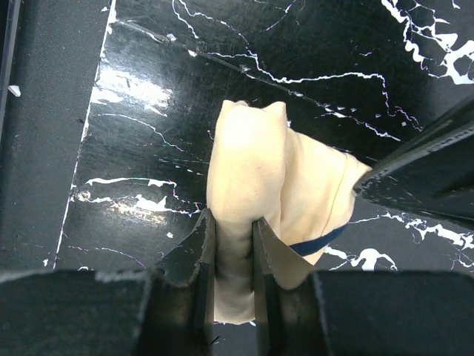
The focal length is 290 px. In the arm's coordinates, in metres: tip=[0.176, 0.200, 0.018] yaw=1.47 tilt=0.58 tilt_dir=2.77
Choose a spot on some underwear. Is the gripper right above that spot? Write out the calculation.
Underwear: pixel (252, 159)
Spot straight below the gripper: (236, 218)
Gap right in the image ≈ 0.005 m
Gap up in the image ≈ 0.035 m
Image right, in the arm's axes = (cos(yaw), sin(yaw)) = (cos(1.47), sin(1.47)) = (0.101, 0.995)
Image up, in the arm's axes = (-sin(yaw), cos(yaw)) = (-0.995, 0.101)
Move = gap right × image right + gap up × image up = 0.005 × (0.101, 0.995) + 0.035 × (-0.995, 0.101) = (-0.034, 0.009) m
New position = tip + move = (0.176, 0.200) + (-0.034, 0.009) = (0.142, 0.209) m
Length of the move = √((-0.034)² + 0.009²) = 0.035 m
Lined up (within 0.02 m)? 0.035 ≥ 0.02, so no
